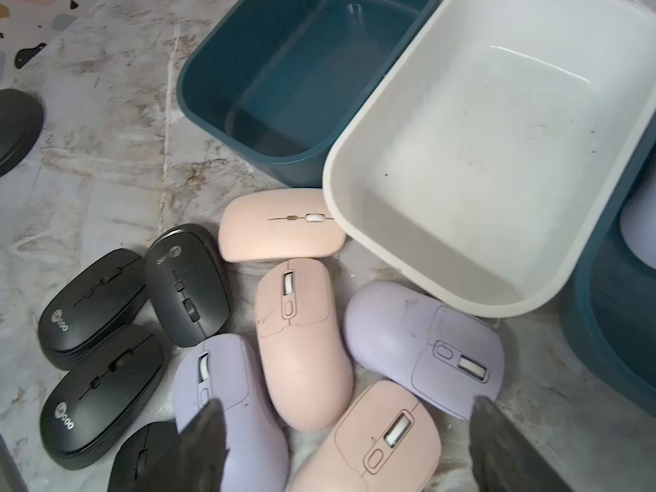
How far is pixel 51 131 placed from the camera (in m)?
0.411

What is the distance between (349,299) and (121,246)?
0.220m

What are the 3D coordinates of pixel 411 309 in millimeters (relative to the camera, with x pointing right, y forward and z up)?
(56, 231, -38)

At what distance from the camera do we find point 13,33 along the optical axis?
48.8cm

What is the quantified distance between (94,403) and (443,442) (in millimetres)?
243

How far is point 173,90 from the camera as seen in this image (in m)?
0.388

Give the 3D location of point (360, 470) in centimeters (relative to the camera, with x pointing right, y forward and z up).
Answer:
(2.0, 20.9, -11.9)

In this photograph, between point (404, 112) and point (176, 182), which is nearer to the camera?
point (404, 112)

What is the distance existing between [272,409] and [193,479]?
0.190 metres

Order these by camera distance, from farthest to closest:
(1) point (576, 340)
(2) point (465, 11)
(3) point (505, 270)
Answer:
(2) point (465, 11) → (3) point (505, 270) → (1) point (576, 340)

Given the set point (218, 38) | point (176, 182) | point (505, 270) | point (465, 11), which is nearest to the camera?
point (505, 270)

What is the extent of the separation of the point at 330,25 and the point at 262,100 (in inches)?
4.26

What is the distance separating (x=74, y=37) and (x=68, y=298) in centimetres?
35.7

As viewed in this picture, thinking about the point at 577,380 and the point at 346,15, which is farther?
the point at 346,15

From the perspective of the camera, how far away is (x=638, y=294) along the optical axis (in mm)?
225

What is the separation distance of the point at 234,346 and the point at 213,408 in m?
0.177

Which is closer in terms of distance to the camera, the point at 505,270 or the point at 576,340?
the point at 576,340

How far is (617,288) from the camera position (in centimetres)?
22.9

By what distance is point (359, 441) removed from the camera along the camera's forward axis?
0.219m

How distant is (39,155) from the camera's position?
0.402 meters

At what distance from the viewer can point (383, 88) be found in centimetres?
24.6

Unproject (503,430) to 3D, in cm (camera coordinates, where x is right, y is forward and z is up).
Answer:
(4.0, 8.0, -3.8)

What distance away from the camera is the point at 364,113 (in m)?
0.244
